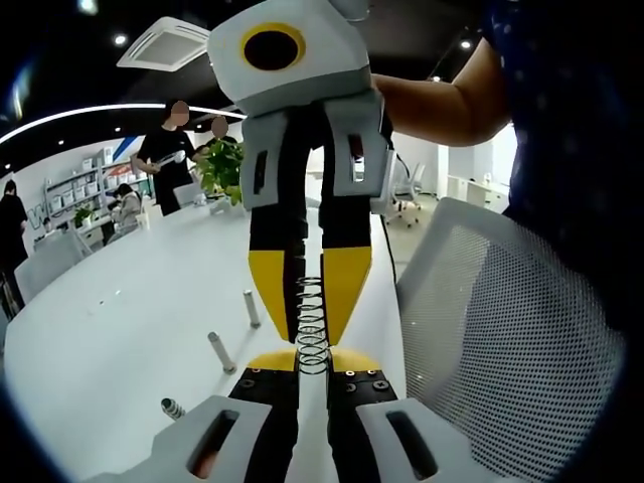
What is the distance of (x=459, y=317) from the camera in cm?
19.1

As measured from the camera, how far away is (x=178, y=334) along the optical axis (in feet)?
0.805

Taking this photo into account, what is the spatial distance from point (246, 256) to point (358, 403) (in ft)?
1.513

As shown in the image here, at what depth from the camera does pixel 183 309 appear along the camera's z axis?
0.299 m

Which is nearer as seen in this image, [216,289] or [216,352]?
[216,352]

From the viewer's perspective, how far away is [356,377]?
3.06 inches

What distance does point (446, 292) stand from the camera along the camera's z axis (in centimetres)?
23.1

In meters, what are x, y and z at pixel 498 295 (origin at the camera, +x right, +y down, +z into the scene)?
(0.177, 0.044, 0.149)

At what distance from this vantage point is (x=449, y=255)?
249 mm

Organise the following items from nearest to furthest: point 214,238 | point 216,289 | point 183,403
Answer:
1. point 183,403
2. point 216,289
3. point 214,238

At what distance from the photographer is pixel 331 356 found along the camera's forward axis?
0.098m

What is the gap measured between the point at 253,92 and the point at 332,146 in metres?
0.054

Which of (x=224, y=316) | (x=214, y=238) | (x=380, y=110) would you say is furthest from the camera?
(x=214, y=238)

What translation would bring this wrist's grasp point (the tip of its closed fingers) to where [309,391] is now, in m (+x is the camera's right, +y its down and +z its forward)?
(-0.012, 0.084, 0.064)

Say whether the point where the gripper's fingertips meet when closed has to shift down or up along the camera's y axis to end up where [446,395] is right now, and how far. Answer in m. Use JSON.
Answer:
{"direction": "down", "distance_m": 0.086}

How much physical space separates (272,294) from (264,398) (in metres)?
0.049

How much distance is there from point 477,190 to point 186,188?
13.064ft

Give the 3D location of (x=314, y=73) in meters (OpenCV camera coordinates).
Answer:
(-0.002, -0.085, 0.077)

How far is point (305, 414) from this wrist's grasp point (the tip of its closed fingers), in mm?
104

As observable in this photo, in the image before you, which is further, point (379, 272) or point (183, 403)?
point (379, 272)

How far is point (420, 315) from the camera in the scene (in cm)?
25.6

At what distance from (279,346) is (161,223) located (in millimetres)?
1046

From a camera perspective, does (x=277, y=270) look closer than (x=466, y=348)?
Yes

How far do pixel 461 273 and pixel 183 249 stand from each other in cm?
66.6

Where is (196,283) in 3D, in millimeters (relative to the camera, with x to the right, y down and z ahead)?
(-242, 66, 375)

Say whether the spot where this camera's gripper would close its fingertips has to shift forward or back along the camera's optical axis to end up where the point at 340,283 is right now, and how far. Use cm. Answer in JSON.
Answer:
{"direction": "back", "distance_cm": 2.5}

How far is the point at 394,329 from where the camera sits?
9.95 inches
